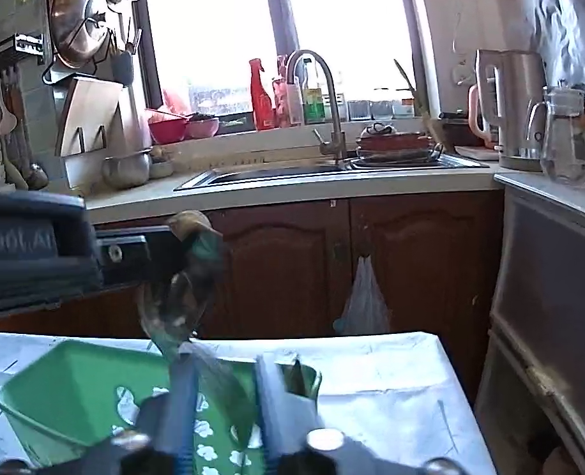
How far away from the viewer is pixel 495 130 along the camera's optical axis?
0.991 m

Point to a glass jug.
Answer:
(565, 143)

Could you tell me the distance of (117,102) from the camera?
112.9cm

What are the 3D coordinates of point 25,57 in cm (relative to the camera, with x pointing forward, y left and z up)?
(81.4, 71.1, 52.6)

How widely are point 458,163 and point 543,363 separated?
1.779ft

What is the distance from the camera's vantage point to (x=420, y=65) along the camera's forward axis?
1.321m

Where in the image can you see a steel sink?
[262,175]

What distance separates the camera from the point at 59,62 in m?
0.879

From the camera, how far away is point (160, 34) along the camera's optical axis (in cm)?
131.9

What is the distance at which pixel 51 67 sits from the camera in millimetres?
854

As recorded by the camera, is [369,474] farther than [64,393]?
No

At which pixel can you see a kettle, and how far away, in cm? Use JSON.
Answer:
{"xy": [511, 105], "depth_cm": 82.0}

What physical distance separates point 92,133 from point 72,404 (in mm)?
1087

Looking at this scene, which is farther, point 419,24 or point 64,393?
point 419,24

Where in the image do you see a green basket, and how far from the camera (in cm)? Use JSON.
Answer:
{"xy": [70, 392], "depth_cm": 15.6}

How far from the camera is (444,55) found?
3.918 feet

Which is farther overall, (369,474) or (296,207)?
(296,207)

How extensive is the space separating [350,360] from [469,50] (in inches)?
49.02

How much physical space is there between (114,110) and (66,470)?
1276 mm

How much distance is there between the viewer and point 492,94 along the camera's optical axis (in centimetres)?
87.1

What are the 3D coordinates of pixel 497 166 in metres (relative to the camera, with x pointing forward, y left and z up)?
(0.879, -0.523, 0.180)
